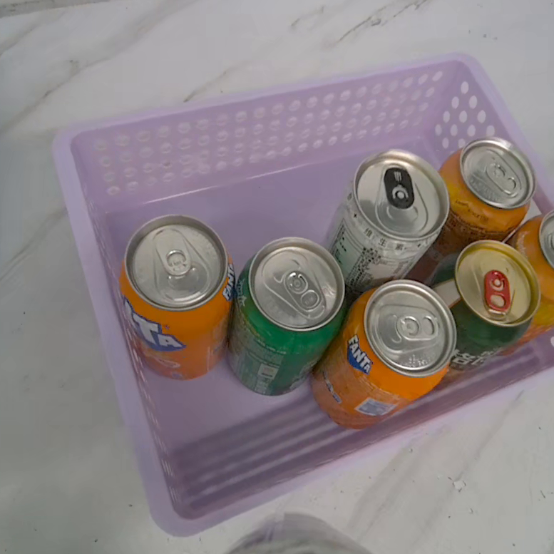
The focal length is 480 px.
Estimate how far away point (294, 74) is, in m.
0.463
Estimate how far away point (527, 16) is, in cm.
55.2
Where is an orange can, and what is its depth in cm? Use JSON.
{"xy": [382, 365], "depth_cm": 25.3}
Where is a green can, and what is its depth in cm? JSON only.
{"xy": [291, 290], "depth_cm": 26.1}
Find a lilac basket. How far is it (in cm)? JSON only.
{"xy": [249, 162], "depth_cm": 40.0}
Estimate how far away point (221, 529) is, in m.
0.320
